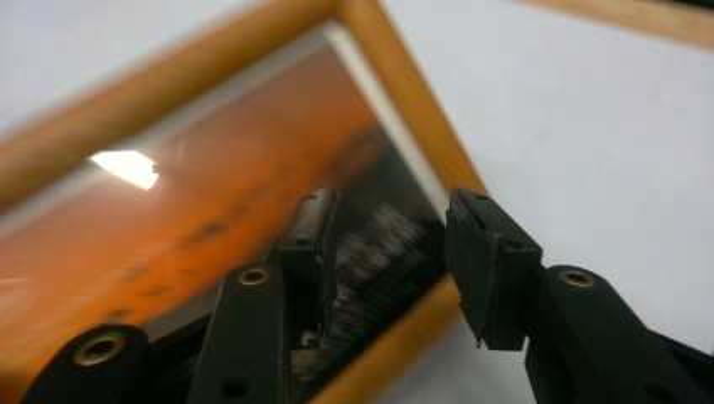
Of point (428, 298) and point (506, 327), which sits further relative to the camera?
point (428, 298)

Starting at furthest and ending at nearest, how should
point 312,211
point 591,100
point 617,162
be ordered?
point 591,100
point 617,162
point 312,211

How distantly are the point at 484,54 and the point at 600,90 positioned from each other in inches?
2.94

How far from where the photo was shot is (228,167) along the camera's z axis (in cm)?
14.3

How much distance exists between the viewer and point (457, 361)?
0.14m

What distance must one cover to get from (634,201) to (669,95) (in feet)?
0.29

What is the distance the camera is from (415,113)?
5.97 inches

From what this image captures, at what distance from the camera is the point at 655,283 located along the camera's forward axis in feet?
0.51

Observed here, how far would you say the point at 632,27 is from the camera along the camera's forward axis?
0.942ft

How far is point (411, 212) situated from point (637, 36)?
0.23m

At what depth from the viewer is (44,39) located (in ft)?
0.95

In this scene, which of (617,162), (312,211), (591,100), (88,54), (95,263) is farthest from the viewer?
(88,54)

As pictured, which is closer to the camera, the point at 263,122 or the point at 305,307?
the point at 305,307

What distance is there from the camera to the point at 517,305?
7.4cm

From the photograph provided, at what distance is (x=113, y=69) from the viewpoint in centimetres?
26.3

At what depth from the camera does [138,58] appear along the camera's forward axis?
26.9 centimetres

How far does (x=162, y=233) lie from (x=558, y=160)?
7.57 inches

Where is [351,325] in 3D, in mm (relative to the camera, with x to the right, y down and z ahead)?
(-2, 46, 135)

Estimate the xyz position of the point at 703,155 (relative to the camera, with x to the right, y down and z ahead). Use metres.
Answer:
(0.181, -0.024, 0.190)

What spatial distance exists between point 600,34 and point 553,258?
18.8 cm

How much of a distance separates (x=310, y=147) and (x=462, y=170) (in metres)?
0.06

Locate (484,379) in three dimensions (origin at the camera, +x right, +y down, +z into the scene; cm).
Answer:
(4.9, 6.8, 13.8)

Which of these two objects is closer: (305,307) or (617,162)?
(305,307)
